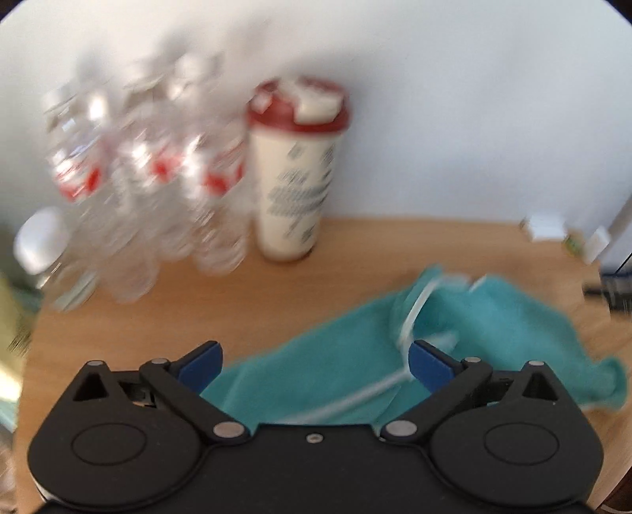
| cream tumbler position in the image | 296,178 |
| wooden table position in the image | 316,253 |
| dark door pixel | Can't see any dark door |
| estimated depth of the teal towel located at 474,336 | 251 millimeters |
